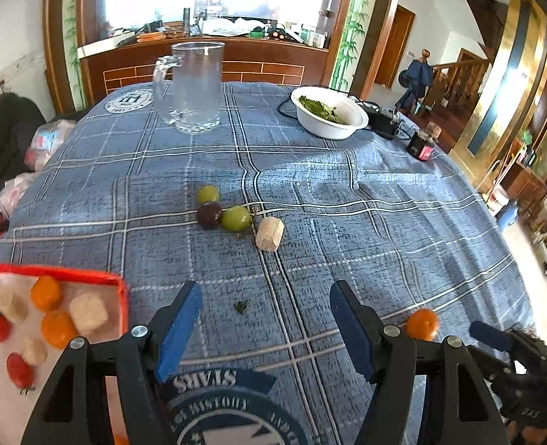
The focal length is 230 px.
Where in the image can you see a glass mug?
[194,84]

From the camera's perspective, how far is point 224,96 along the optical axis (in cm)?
45.7

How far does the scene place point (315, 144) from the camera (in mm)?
378

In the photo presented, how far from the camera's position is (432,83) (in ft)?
6.905

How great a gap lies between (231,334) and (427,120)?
11.568ft

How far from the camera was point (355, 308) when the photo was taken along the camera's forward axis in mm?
88

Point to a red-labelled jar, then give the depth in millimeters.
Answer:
(423, 147), 421 millimeters

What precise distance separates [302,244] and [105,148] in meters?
0.336

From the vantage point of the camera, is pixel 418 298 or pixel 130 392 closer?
pixel 130 392

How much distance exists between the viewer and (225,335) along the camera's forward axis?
17.2 cm

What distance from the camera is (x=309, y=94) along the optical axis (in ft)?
1.337

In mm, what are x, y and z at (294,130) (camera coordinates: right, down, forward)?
(39, -168, 402)

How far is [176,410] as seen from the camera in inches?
4.81

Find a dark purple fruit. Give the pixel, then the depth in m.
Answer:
[209, 214], 0.225 m

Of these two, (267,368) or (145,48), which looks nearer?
(267,368)

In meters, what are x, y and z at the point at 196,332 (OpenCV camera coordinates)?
(-0.063, 0.090, 0.169)

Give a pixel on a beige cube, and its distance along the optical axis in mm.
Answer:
(270, 233), 222 mm

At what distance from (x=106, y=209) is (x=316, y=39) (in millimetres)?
1070

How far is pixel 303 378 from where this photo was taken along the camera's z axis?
15.8cm

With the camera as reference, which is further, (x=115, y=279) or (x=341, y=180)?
(x=341, y=180)

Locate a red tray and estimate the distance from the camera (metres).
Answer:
(120, 289), 0.150 metres

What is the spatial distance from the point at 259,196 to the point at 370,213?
5.77 inches
